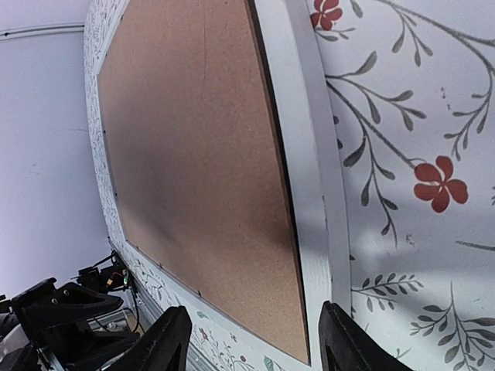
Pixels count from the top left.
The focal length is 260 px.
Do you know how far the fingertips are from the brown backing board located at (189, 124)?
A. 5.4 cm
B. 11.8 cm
B

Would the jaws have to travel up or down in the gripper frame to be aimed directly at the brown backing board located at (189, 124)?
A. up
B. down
A

